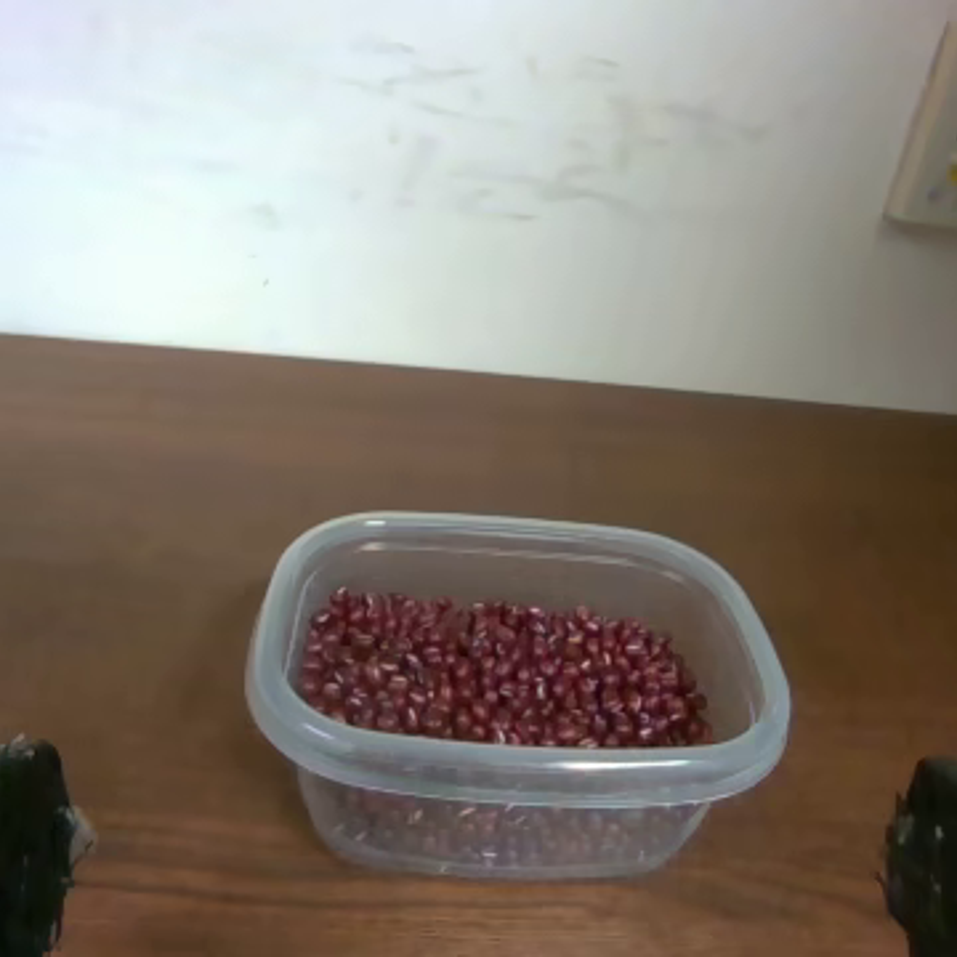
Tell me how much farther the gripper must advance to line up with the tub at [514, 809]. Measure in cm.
11.2
